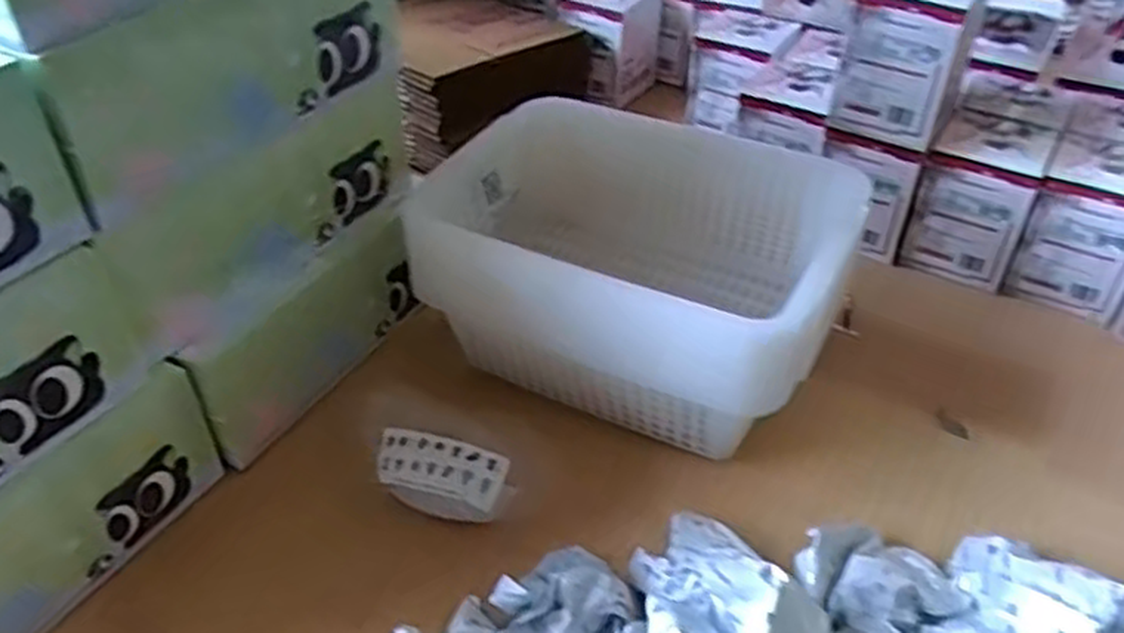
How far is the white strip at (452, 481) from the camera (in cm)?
53.2
